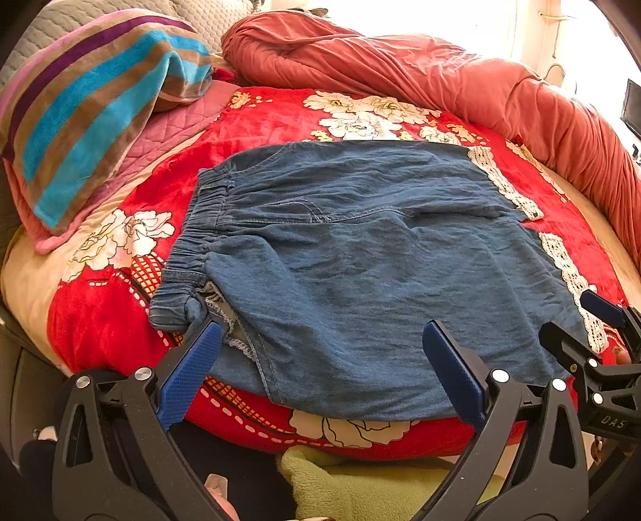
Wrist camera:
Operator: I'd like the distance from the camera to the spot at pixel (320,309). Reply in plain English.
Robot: It's roughly 175 mm from the lens.
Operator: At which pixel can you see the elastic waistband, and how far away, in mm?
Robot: (188,248), 182 mm
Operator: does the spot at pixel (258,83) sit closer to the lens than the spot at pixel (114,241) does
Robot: no
